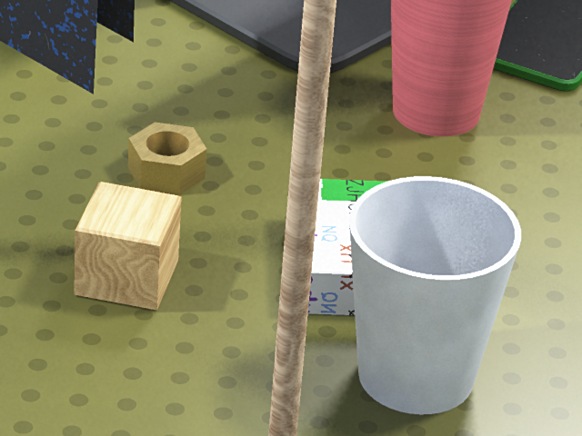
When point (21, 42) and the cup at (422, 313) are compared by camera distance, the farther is the cup at (422, 313).
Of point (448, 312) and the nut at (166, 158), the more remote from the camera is the nut at (166, 158).
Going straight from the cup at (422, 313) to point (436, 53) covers 0.25 m.
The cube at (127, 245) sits 1.22 m from the camera.
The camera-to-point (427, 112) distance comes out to 1.38 m.
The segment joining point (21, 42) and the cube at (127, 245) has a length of 0.27 m.
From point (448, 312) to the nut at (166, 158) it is 0.24 m.
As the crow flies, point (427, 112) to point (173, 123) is 0.15 m.
